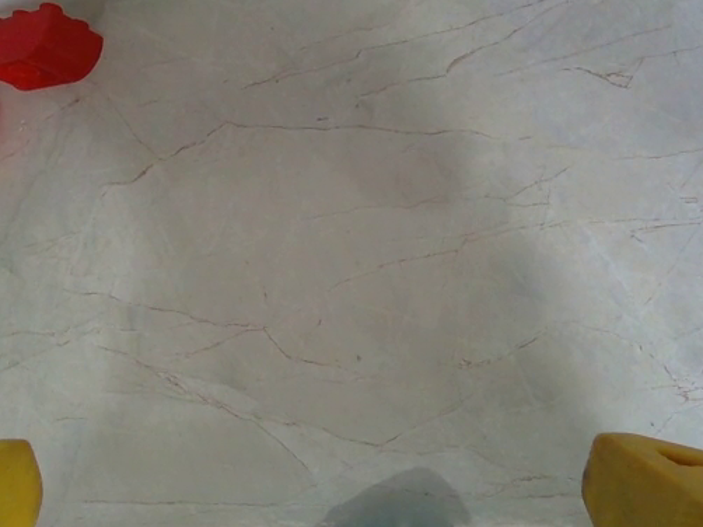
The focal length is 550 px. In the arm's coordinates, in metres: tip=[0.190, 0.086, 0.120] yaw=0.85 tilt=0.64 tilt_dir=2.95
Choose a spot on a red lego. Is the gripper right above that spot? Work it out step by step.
Red lego: pixel (38, 48)
Going straight down, the gripper lands at: (417, 381)
Offset right in the image ~ -0.149 m
Offset up in the image ~ 0.135 m
Image right, in the arm's axes = (cos(yaw), sin(yaw)) = (cos(0.85), sin(0.85)) = (0.660, 0.751)
Image up, in the arm's axes = (-sin(yaw), cos(yaw)) = (-0.751, 0.660)
Move = offset right * image right + offset up * image up = -0.149 * (0.660, 0.751) + 0.135 * (-0.751, 0.660) = (-0.200, -0.023) m
Target = tip + move = (0.190, 0.086) + (-0.200, -0.023) = (-0.010, 0.063) m
Length of the move = sqrt((-0.200)**2 + (-0.023)**2) = 0.201 m
Lined up (within 0.02 m)? 0.201 >= 0.02, so no
